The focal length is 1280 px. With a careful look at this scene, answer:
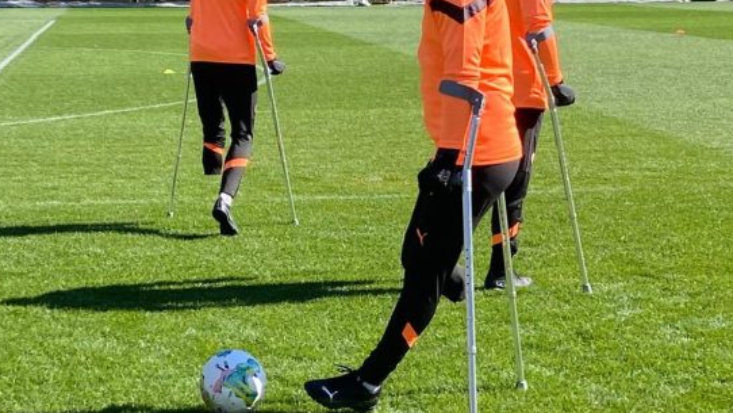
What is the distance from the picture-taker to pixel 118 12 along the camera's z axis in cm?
4654

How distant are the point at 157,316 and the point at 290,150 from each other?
636 centimetres

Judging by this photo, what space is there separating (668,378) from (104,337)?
9.57 feet

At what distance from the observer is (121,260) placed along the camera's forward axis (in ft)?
28.2

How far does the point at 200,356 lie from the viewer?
6499 millimetres

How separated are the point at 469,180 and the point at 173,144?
357 inches

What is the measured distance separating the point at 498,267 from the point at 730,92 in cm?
1141

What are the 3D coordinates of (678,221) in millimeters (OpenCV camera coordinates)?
(2370, 114, 9830)

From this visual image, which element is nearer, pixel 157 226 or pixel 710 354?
pixel 710 354

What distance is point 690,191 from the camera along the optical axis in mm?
11046

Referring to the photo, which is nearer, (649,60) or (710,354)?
(710,354)

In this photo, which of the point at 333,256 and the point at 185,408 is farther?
the point at 333,256

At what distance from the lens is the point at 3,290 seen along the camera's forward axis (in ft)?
25.5

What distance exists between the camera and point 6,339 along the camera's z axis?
22.1 ft

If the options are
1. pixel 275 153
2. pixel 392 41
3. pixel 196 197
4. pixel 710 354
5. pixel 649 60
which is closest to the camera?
pixel 710 354

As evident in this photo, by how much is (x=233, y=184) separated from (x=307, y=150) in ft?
13.0

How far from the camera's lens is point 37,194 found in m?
10.9

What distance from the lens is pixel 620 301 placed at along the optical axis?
760 cm

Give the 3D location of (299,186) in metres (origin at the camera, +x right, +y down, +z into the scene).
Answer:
(-0.60, -0.18, 11.40)

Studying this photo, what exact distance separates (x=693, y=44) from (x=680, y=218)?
60.7 ft

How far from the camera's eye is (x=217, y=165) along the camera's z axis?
9891mm

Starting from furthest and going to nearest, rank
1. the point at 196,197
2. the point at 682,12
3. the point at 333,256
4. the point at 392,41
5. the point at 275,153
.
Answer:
1. the point at 682,12
2. the point at 392,41
3. the point at 275,153
4. the point at 196,197
5. the point at 333,256

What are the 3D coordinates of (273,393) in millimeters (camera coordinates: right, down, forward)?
(-432, 871, 5942)
